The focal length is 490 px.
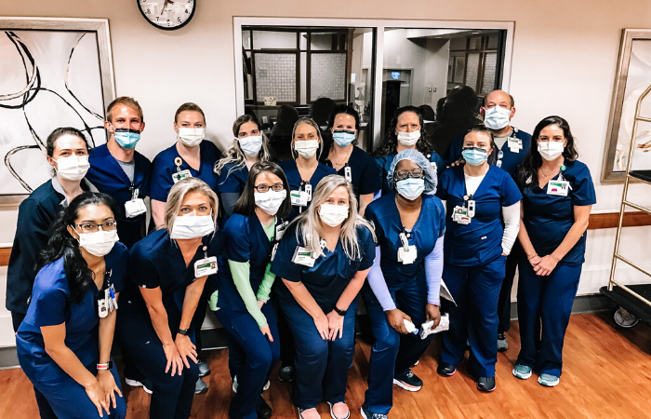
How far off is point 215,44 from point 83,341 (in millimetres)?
1771

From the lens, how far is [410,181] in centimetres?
237

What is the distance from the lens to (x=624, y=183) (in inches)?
135

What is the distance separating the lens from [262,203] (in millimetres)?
2289

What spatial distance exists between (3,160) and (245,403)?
1.92 metres

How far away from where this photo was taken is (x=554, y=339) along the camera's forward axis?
2846 millimetres

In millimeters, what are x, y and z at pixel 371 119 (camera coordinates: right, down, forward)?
(304, -593, 3230)

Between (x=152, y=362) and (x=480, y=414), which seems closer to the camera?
(x=152, y=362)

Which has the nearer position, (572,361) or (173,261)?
(173,261)

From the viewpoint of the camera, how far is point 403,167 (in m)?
2.42

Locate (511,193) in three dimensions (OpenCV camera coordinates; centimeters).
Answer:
(101, -9, 265)

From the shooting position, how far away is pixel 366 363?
10.2 ft

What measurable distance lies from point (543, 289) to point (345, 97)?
5.52 ft

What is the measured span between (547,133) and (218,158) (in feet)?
6.05

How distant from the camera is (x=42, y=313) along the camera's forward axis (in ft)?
5.82

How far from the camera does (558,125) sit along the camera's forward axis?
266 centimetres

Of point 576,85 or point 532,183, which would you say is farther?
point 576,85

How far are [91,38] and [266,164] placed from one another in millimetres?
1307

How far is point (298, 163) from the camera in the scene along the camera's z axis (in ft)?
8.89

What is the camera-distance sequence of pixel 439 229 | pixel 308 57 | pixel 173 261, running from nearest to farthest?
1. pixel 173 261
2. pixel 439 229
3. pixel 308 57

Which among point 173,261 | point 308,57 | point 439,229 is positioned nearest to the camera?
point 173,261

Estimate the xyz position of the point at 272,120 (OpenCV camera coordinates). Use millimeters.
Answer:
(-329, -557, 3064)

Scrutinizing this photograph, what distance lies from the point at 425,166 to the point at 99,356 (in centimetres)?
170
